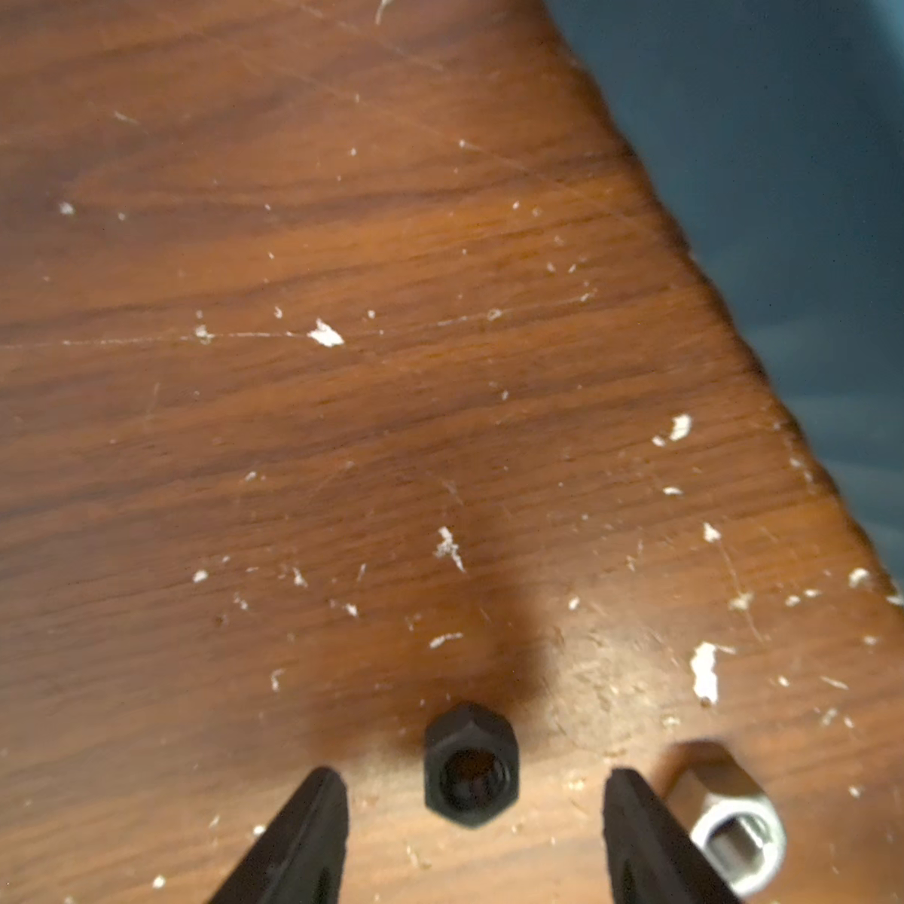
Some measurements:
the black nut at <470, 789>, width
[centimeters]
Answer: 2.0 cm.
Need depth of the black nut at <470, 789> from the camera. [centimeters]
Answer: 11.1 cm.
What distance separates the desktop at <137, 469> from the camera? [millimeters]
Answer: 104 mm.
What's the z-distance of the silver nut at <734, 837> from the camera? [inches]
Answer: 4.7 in.
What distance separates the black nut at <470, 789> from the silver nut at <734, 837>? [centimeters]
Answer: 6.5 cm.
